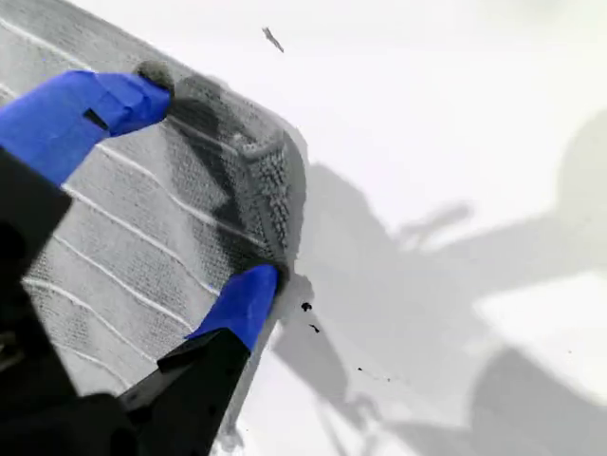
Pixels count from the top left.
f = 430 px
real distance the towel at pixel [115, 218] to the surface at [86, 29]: 6.4 cm
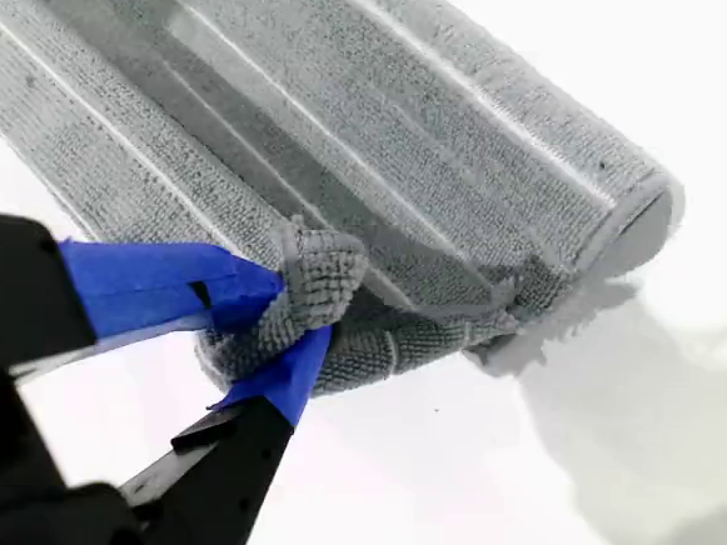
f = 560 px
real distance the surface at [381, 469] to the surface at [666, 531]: 11.4 cm
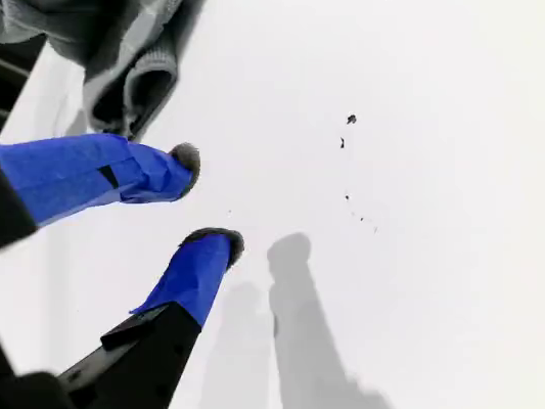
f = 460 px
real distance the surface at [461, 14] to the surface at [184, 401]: 17.0 cm
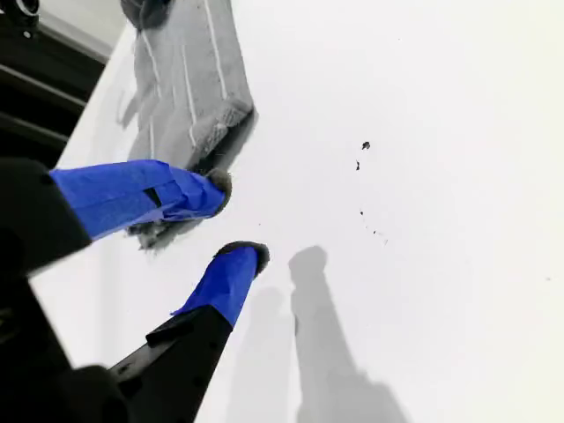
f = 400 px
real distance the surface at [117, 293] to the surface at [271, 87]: 19.9 cm
